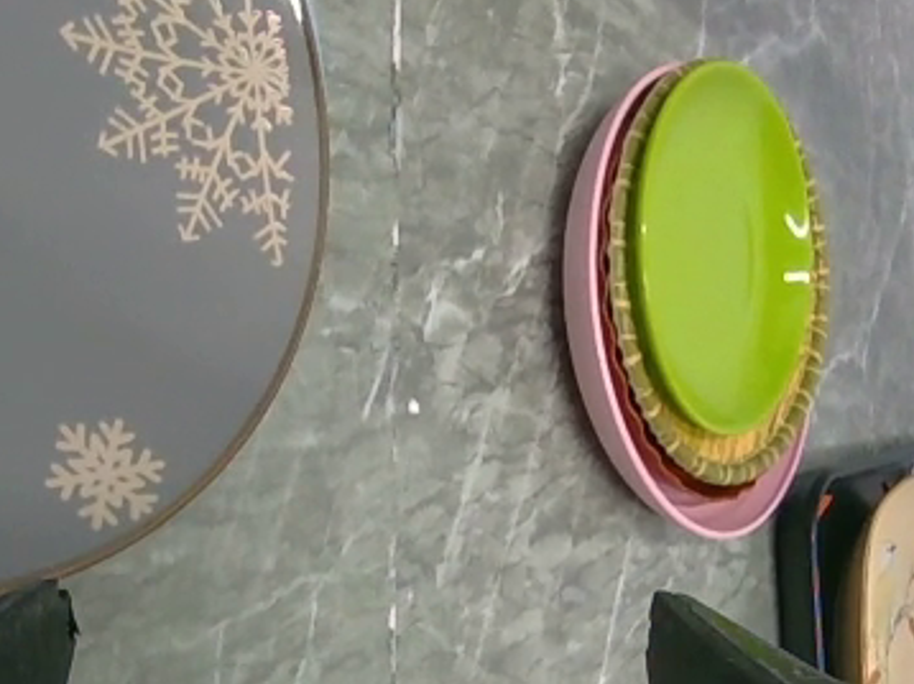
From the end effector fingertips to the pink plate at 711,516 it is 31 centimeters.
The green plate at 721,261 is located 33 centimeters from the end effector's fingertips.
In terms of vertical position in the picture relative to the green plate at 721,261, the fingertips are further down.
